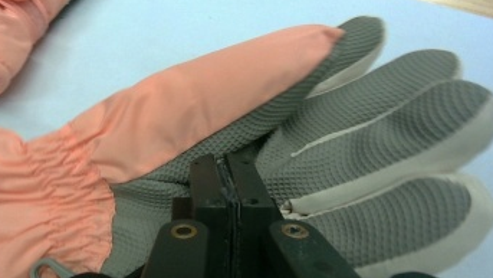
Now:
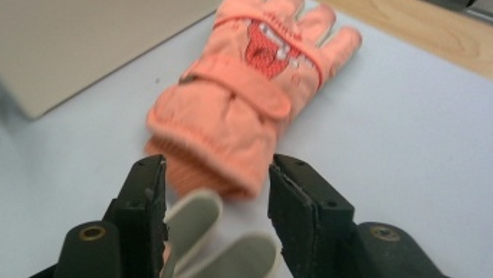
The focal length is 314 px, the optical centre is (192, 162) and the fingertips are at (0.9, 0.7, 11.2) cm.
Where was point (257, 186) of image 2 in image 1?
out of view
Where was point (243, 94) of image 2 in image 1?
out of view
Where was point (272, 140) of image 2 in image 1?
[18, 24]
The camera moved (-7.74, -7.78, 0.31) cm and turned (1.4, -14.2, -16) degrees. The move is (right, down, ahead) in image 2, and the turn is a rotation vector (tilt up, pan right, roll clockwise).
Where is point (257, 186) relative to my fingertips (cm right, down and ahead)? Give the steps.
Same point in image 1: out of view, so can't triangulate
Depth ≈ 17.6 cm
Right of the camera = (x - centre x) × depth / focal length = (257 - 192) × 17.6 / 314 = 3.6 cm
Down from the camera = (y - centre y) × depth / focal length = (186 - 162) × 17.6 / 314 = 1.3 cm
Offset = (right, down, depth) - fingertips = (3.6, 1.3, 17.6) - (0.9, 0.7, 11.2) = (2.7, 0.6, 6.4) cm
Would closing now pinch that exact spot? no
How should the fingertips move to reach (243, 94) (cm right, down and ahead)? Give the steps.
Same point in image 1: out of view, so can't triangulate
Depth ≈ 18.7 cm
Right of the camera = (x - centre x) × depth / focal length = (243 - 192) × 18.7 / 314 = 3.0 cm
Down from the camera = (y - centre y) × depth / focal length = (94 - 162) × 18.7 / 314 = -4.0 cm
Offset = (right, down, depth) - fingertips = (3.0, -4.0, 18.7) - (0.9, 0.7, 11.2) = (2.1, -4.7, 7.5) cm
Would closing now pinch that exact spot? no
